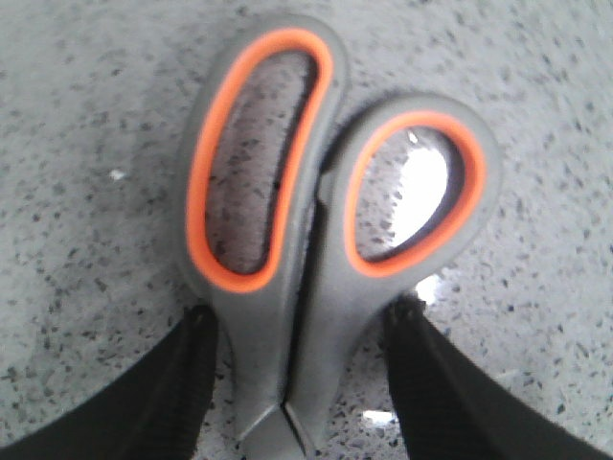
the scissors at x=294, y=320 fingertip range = 0.3 inches.
